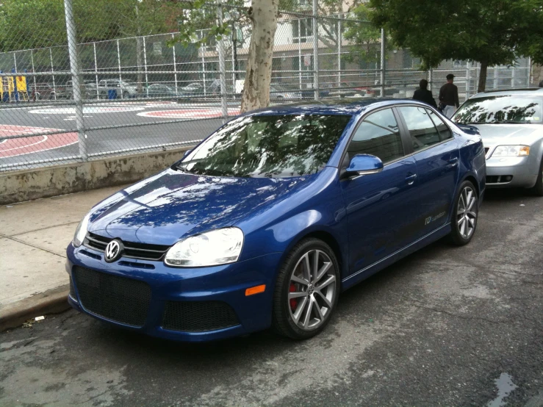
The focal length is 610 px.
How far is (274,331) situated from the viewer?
4074mm

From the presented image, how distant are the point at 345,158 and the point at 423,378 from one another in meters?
1.79

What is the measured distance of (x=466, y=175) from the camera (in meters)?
6.26

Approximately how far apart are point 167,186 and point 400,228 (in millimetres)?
1950

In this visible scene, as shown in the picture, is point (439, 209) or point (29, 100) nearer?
point (439, 209)

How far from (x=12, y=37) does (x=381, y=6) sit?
941 cm

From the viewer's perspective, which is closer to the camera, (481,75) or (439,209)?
(439,209)

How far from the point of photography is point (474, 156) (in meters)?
6.53

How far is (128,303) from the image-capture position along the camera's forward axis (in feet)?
12.6

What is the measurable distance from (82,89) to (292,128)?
16.5 ft

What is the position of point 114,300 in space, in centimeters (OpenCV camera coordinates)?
(-100, 62, 393)

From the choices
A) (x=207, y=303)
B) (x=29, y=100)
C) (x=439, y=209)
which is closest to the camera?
(x=207, y=303)

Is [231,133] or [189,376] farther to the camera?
[231,133]

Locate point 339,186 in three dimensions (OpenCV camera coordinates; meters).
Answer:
(0.50, -0.13, 4.50)

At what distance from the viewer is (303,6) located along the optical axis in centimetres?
1354

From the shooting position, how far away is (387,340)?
420cm

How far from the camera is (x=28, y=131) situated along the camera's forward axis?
480 inches

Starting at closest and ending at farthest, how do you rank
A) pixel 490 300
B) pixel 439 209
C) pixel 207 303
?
pixel 207 303 → pixel 490 300 → pixel 439 209

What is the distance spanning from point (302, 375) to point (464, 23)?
11477mm

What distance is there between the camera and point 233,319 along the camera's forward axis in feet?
12.3

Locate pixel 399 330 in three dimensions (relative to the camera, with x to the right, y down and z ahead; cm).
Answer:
(91, 90, 435)

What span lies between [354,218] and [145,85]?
641 centimetres

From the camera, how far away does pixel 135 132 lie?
10336 millimetres
